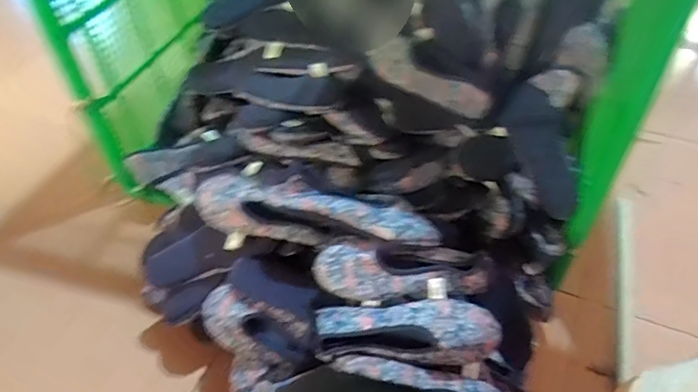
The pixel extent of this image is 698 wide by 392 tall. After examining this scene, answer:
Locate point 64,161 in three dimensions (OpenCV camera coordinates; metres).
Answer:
(-0.756, -0.093, 1.340)

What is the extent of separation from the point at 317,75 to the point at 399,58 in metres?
0.16

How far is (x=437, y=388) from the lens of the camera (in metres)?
0.69

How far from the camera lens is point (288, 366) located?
2.616ft

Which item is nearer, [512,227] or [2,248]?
[512,227]

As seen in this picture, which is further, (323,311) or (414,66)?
(414,66)

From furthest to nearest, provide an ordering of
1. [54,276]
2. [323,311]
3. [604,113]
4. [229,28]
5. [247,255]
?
[229,28]
[54,276]
[604,113]
[247,255]
[323,311]

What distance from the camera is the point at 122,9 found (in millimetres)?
1136

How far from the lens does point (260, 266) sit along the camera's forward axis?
82.3 cm

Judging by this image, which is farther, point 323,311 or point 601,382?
point 601,382

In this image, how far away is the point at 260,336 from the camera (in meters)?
0.80

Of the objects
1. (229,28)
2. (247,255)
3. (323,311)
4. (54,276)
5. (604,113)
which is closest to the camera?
(323,311)

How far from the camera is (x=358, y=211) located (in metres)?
0.76

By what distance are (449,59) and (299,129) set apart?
328 millimetres

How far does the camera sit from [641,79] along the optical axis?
93.3 cm

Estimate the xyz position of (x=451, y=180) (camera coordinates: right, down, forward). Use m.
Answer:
(0.187, -0.027, 0.928)

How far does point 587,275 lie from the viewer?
3.685 ft

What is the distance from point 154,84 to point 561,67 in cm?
94.2

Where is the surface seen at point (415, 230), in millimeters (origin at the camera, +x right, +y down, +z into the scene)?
(98, 52, 749)

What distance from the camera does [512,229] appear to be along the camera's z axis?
90.3 centimetres

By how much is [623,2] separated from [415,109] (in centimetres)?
39.4

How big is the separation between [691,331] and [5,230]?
1534 mm

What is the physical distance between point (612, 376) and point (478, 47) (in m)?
0.66
